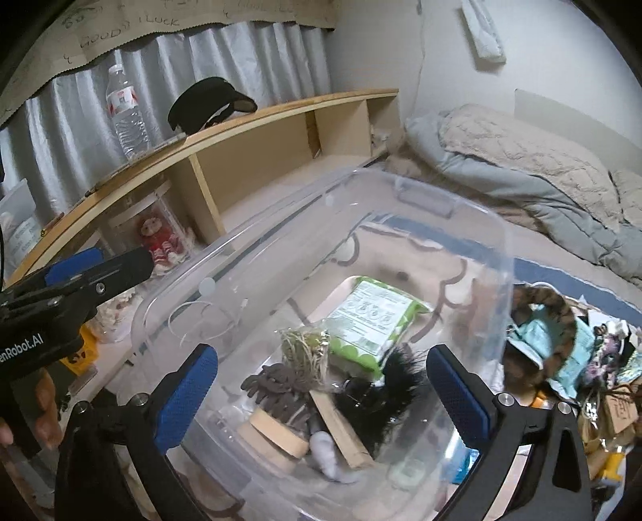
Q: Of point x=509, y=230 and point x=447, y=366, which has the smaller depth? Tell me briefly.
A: Going with point x=447, y=366.
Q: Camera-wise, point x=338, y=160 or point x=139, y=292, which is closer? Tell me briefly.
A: Point x=139, y=292 is the nearer one.
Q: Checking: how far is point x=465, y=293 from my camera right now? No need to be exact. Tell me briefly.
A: Its depth is about 41 cm.
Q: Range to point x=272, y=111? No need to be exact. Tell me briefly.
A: About 48 cm from the camera.
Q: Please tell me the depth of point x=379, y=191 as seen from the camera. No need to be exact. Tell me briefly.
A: It's roughly 36 cm from the lens.
